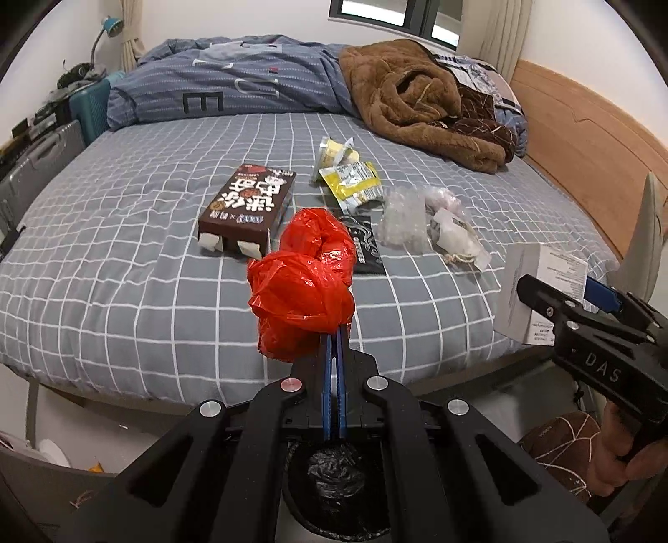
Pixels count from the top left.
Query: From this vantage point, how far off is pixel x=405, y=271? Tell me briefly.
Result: Measured from the camera, pixel x=405, y=271 is 12.4 in away.
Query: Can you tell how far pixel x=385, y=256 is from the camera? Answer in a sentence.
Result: The estimated depth of pixel x=385, y=256 from the camera is 13.0 in.
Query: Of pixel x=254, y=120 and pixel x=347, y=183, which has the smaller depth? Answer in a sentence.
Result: The nearer to the camera, of pixel x=254, y=120 and pixel x=347, y=183, is pixel x=347, y=183.
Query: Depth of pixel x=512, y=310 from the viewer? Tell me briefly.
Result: The distance from the camera to pixel x=512, y=310 is 5.8 in.
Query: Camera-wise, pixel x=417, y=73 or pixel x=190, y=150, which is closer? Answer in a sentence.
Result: In this photo, of pixel x=417, y=73 and pixel x=190, y=150, the one closer to the camera is pixel x=190, y=150.
